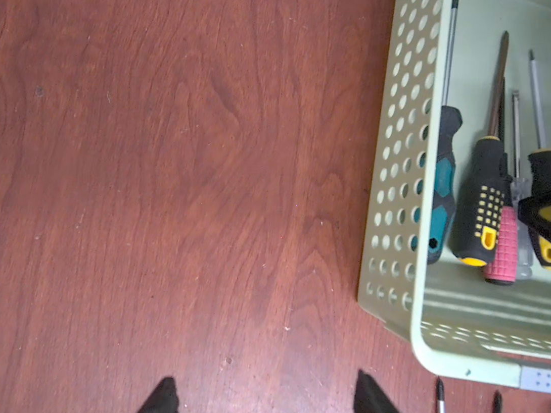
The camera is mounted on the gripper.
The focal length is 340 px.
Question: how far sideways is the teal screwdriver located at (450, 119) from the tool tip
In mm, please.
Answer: 131 millimeters right

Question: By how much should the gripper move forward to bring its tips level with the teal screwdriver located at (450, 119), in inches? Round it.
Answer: 7 inches

